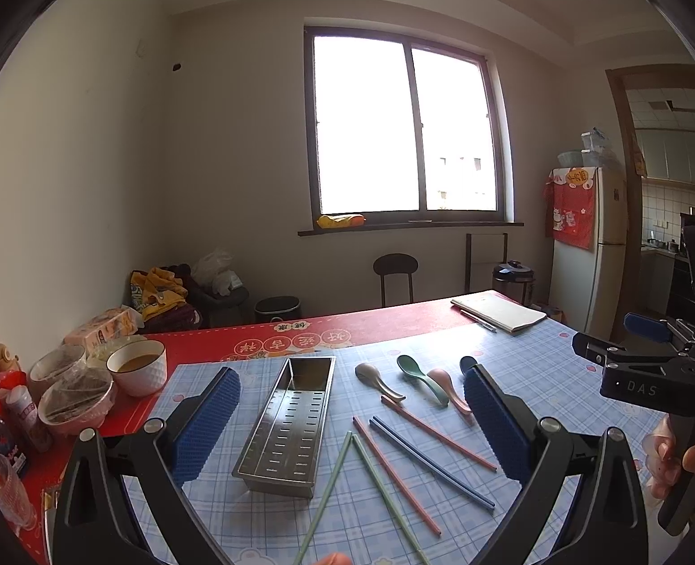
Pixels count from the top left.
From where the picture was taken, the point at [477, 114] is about 1.622 m away.
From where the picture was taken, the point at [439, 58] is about 1.455 m away.
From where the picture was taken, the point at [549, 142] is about 1.547 m away.
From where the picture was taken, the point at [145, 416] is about 0.355 m away.
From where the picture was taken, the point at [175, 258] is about 1.299 m away.
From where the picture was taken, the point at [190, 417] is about 0.072 m away.
